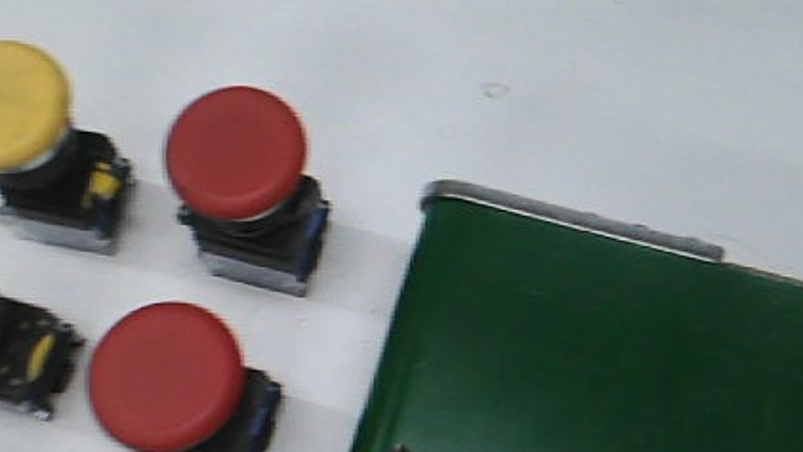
What's the minimum gripper opening that fits around the red button seen at (235, 147)? 1.4 inches.
What is the distance between the camera and the red button seen at (235, 147)? 9.7 inches.
